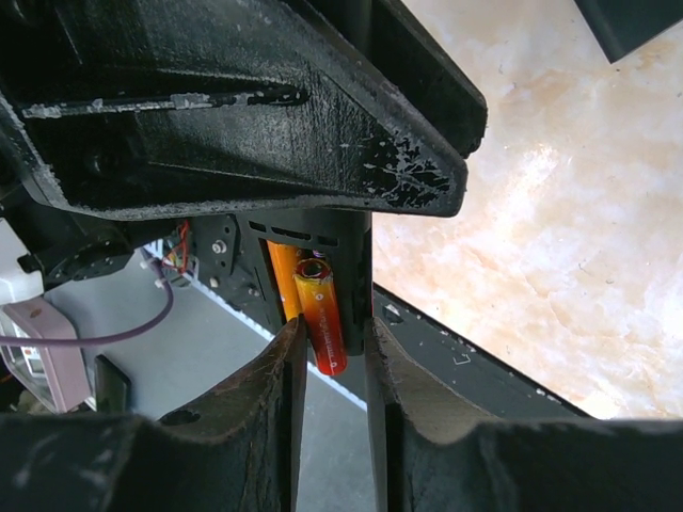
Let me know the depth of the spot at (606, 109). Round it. The spot at (606, 109) sits about 0.24 m away.
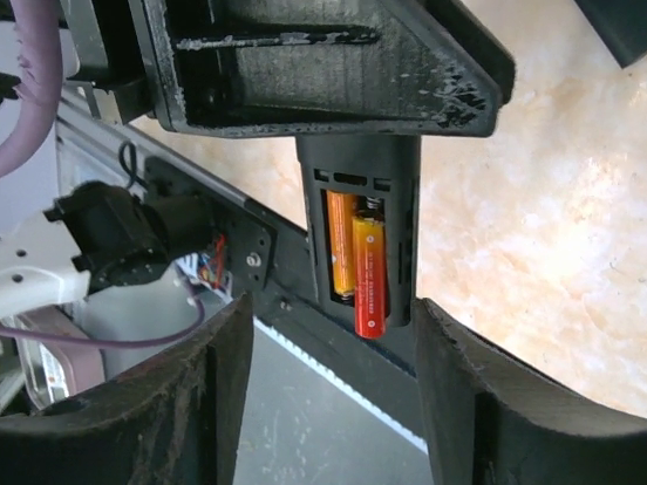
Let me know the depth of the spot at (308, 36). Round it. The spot at (308, 36) sits about 0.12 m away.
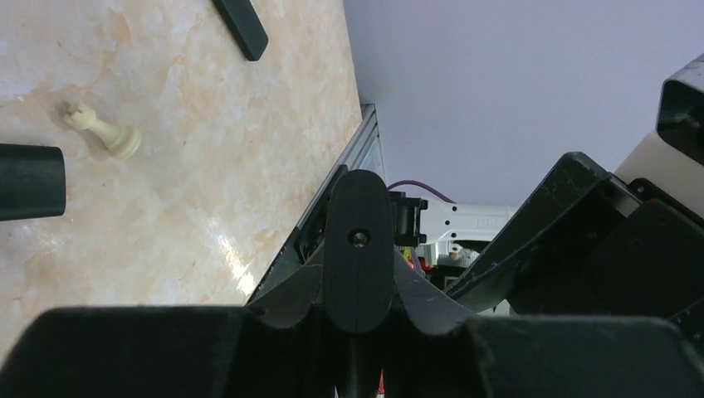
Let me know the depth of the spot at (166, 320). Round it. The spot at (166, 320) sits about 0.04 m away.
